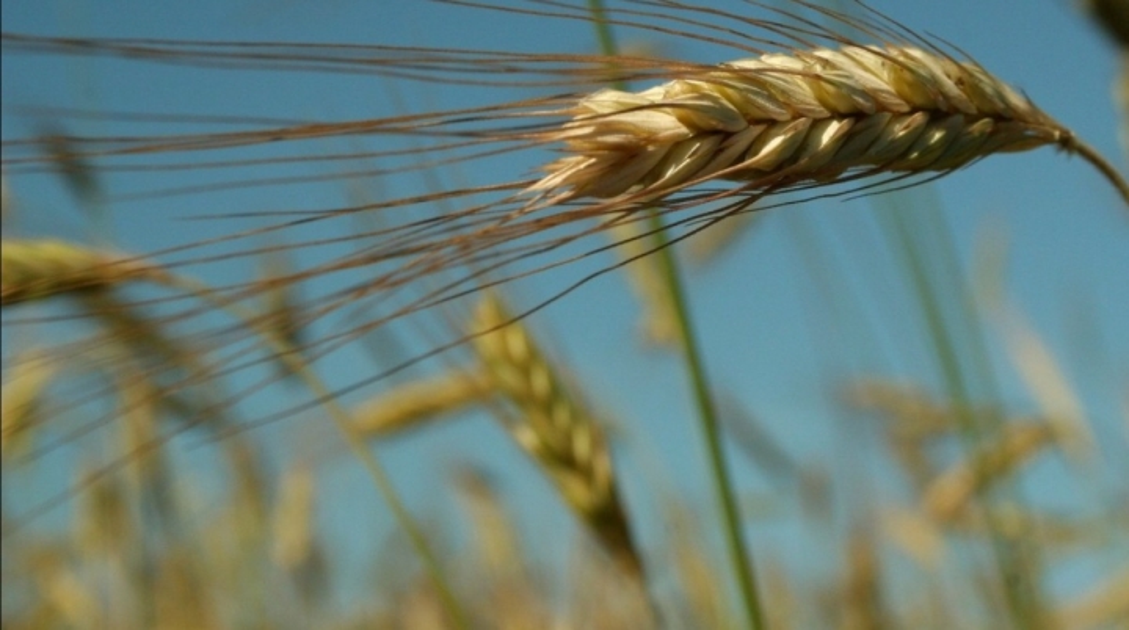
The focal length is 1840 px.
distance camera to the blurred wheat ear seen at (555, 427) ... 0.387 metres
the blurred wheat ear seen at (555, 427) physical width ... 0.015 metres
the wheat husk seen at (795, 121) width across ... 0.017 metres
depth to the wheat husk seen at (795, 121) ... 0.252 metres
